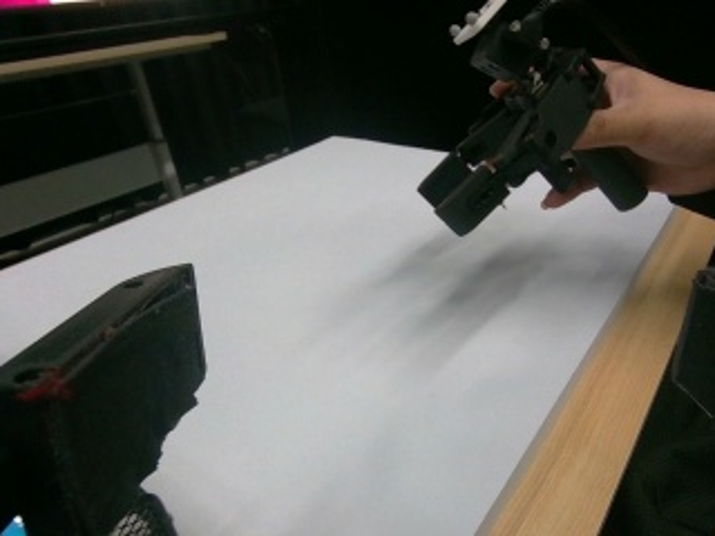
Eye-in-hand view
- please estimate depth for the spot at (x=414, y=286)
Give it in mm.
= 385
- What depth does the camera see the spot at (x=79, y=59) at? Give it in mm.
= 1176
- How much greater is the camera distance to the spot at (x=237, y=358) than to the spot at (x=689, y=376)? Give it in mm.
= 254
